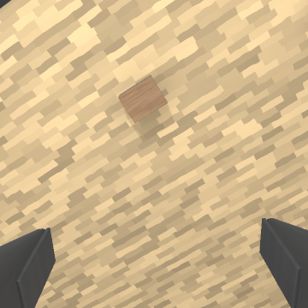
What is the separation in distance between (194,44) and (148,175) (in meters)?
0.194

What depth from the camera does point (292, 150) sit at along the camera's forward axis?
0.446 m

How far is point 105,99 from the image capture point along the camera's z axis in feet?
1.361

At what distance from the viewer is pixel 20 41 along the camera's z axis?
0.389m

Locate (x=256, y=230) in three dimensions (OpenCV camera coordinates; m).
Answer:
(0.163, 0.122, 0.484)

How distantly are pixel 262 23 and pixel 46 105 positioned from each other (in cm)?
30.5

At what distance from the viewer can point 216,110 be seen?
0.425 metres

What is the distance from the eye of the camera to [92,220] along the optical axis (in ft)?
1.538

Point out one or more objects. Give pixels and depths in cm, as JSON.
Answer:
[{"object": "block", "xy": [142, 98], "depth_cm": 38.4}]

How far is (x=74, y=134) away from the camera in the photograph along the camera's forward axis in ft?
1.404

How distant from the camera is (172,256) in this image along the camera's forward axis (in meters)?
0.493

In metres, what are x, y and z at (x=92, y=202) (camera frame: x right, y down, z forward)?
(-0.093, 0.075, 0.460)

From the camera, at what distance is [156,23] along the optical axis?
38.9 cm

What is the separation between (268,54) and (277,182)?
0.616ft
